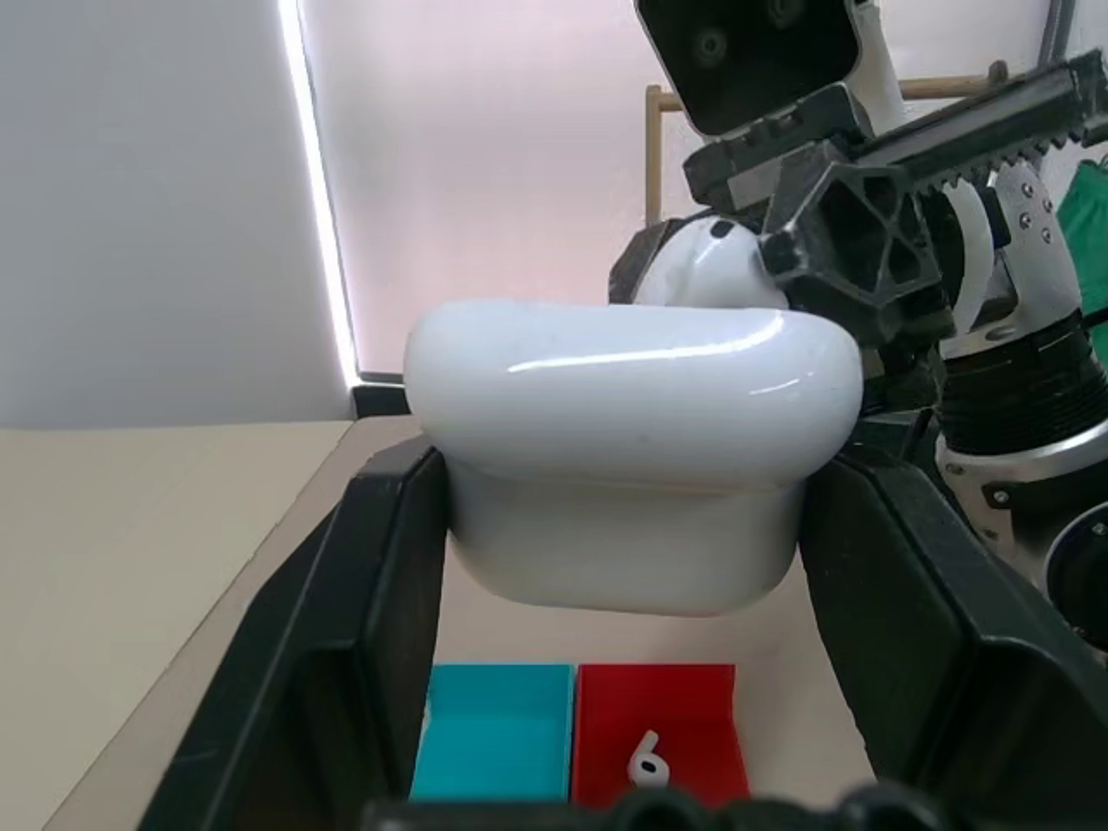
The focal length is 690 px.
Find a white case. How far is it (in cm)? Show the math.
Position in the image: (634, 450)
Endpoints: (442, 453), (823, 466)
Apparent size = sqrt((823 - 442)**2 + (466 - 453)**2) = 381 px
True size ~ 4.6 cm
Depth = focal length * true size / apparent size = 690 * 4.6 / 381 = 8.3 cm
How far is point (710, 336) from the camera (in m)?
0.078
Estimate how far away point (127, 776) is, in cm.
31.4
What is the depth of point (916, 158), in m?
0.107
